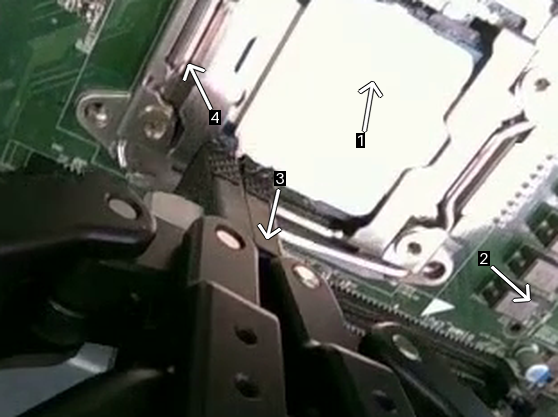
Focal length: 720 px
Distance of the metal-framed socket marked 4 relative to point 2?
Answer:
That's roughly 105 mm.
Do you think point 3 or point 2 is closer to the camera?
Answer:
The closer one is point 3.
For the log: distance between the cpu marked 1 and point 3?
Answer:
About 44 mm apart.
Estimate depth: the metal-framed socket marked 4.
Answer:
The metal-framed socket marked 4 sits about 151 mm away.
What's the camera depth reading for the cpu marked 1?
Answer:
I'd say 155 mm.
